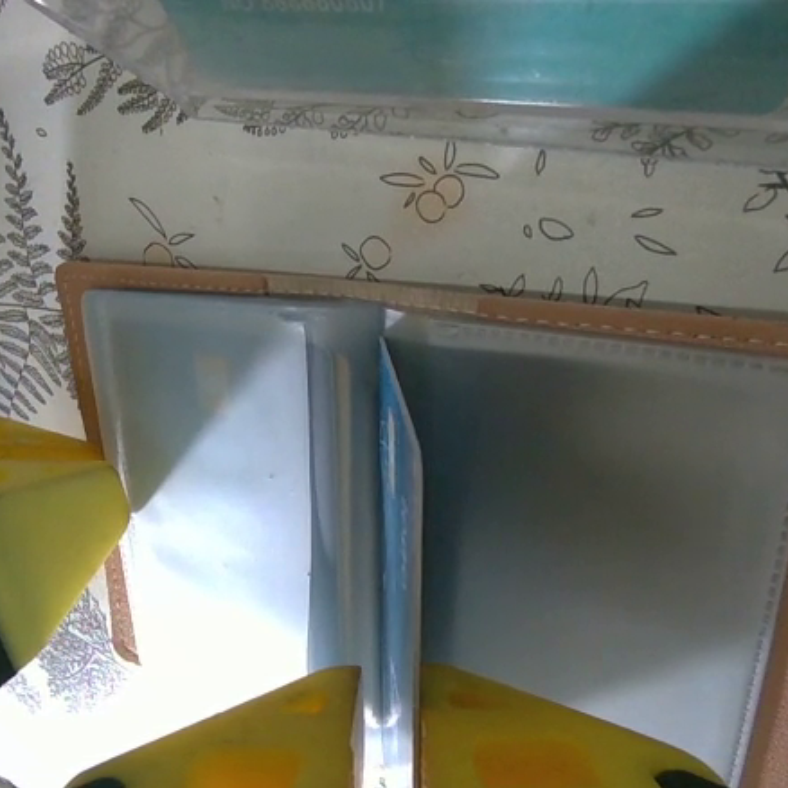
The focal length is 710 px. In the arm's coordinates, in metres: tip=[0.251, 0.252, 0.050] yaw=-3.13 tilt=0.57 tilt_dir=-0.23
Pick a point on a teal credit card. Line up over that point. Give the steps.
Teal credit card: pixel (702, 54)
Going straight down, the gripper lands at: (491, 583)
Offset right in the image ≈ 0.026 m
Offset up in the image ≈ 0.078 m
Image right, in the arm's axes = (cos(yaw), sin(yaw)) = (cos(-3.13), sin(-3.13)) = (-1.000, -0.012)
Image up, in the arm's axes = (-sin(yaw), cos(yaw)) = (0.012, -1.000)
Move = offset right * image right + offset up * image up = 0.026 * (-1.000, -0.012) + 0.078 * (0.012, -1.000) = (-0.025, -0.078) m
New position = tip + move = (0.251, 0.252) + (-0.025, -0.078) = (0.226, 0.174) m
Length of the move = sqrt((-0.025)^2 + (-0.078)^2) = 0.082 m
Lined up before moving (within 0.02 m)? 0.082 >= 0.02, so no
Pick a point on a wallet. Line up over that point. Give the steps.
Wallet: pixel (643, 517)
Going straight down, the gripper lands at: (491, 583)
Offset right in the image ≈ 0.023 m
Offset up in the image ≈ 0.017 m
Image right, in the arm's axes = (cos(yaw), sin(yaw)) = (cos(-3.13), sin(-3.13)) = (-1.000, -0.012)
Image up, in the arm's axes = (-sin(yaw), cos(yaw)) = (0.012, -1.000)
Move = offset right * image right + offset up * image up = 0.023 * (-1.000, -0.012) + 0.017 * (0.012, -1.000) = (-0.023, -0.017) m
New position = tip + move = (0.251, 0.252) + (-0.023, -0.017) = (0.228, 0.235) m
Length of the move = sqrt((-0.023)^2 + (-0.017)^2) = 0.029 m
Lined up before moving (within 0.02 m)? 0.029 >= 0.02, so no
